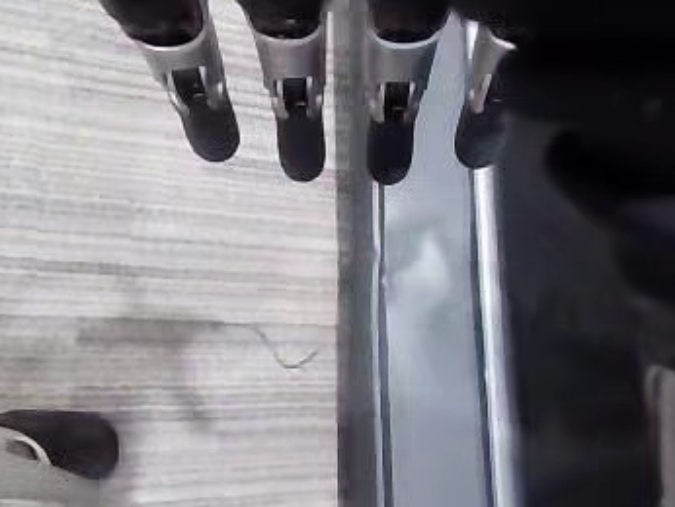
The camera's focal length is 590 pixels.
The real-world distance between pixel x=129, y=149 and pixel x=469, y=151 is approximately 22in.
The camera depth at pixel x=476, y=116 is 6in.
Measured from the camera, pixel x=558, y=429 is 22in away.
The camera sees pixel x=303, y=102 at a depth of 7in.
Measured point to point, pixel x=500, y=2 and pixel x=476, y=116 are 4in apart.
Of pixel x=129, y=149 and pixel x=500, y=2, the camera is farther from pixel x=129, y=149.
Comparing how far pixel x=469, y=151 and pixel x=402, y=332 are from the camera, the farther is pixel x=402, y=332.
A straight line from pixel x=558, y=429 to pixel x=303, y=102 would be 19in long.
